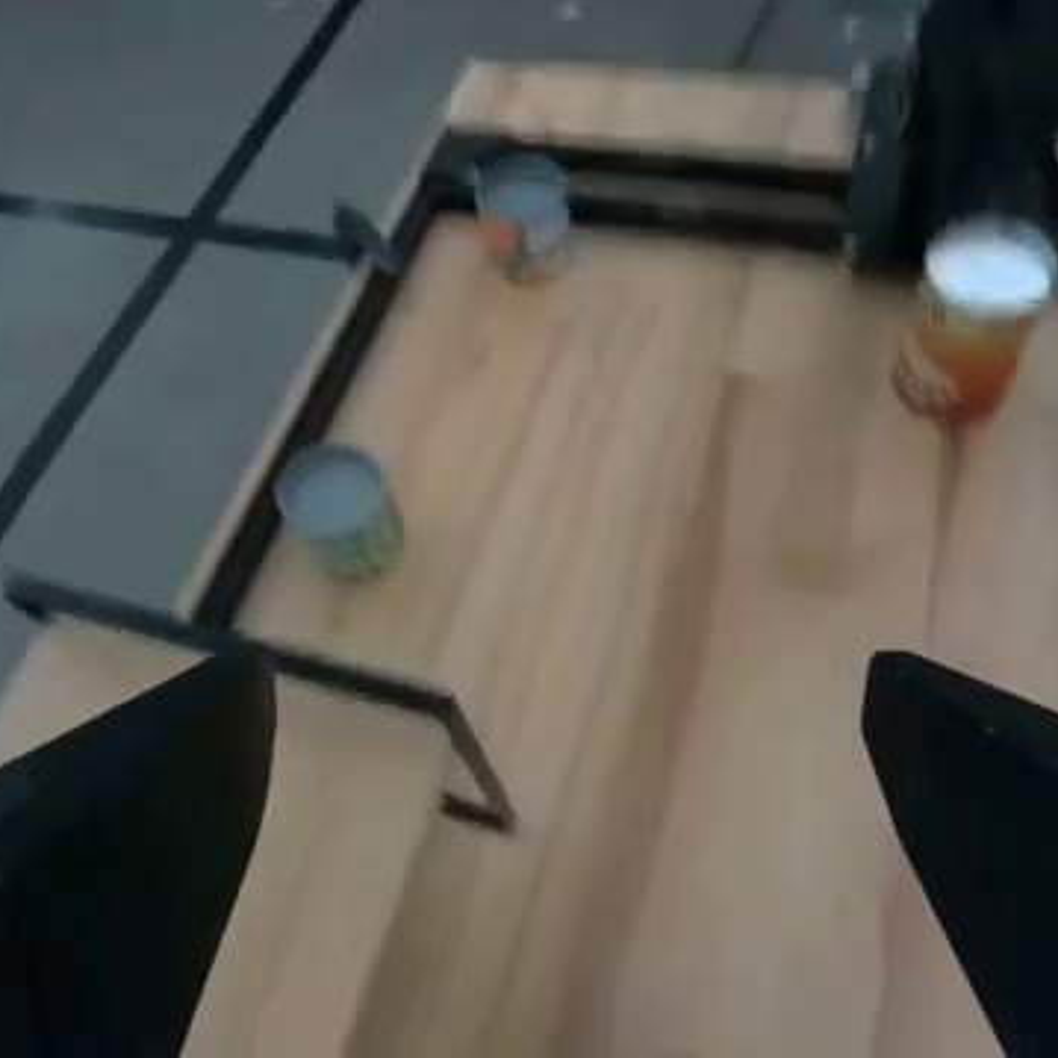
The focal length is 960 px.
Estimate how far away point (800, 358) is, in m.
0.622
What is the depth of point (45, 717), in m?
0.386
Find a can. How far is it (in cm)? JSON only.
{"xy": [991, 266], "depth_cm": 51.3}
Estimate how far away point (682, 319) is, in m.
0.652
